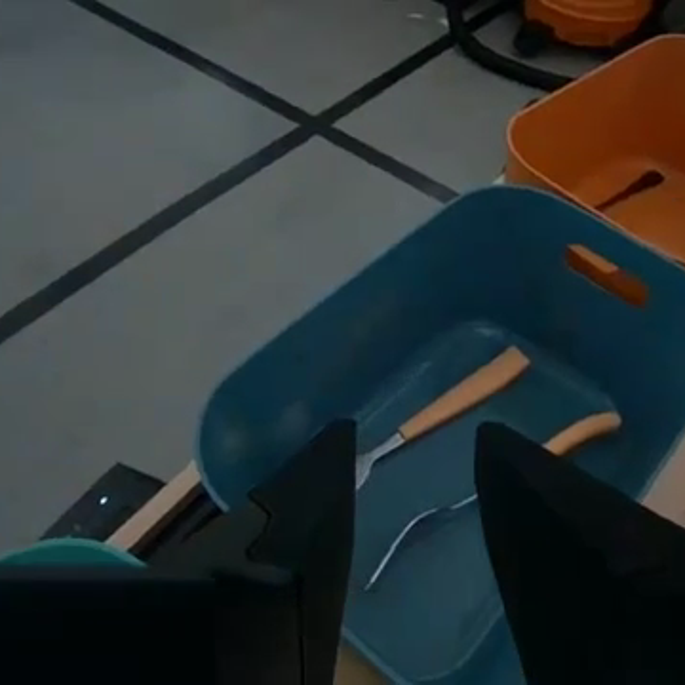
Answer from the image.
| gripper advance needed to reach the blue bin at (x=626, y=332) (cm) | 27.7 |
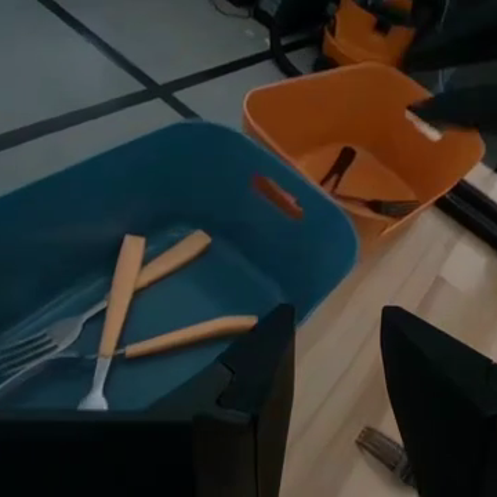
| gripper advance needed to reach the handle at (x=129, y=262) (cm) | 25.0 |
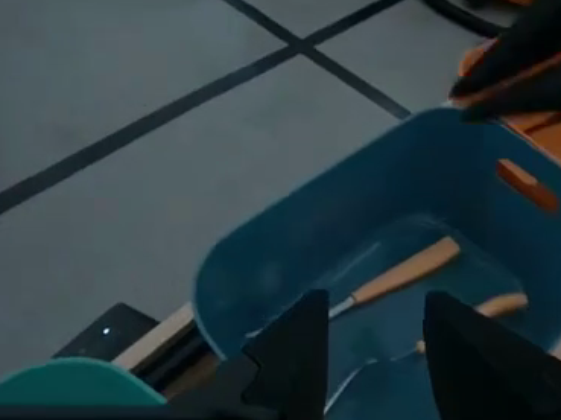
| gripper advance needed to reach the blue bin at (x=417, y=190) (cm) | 32.6 |
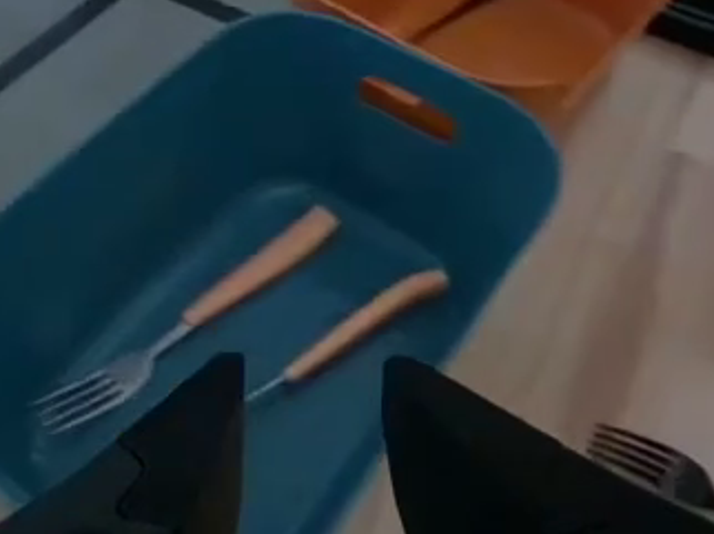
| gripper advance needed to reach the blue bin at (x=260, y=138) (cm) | 32.8 |
